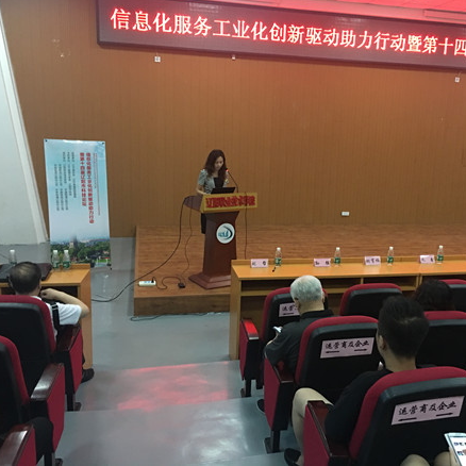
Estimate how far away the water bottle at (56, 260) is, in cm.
482.7
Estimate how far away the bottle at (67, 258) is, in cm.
485.5
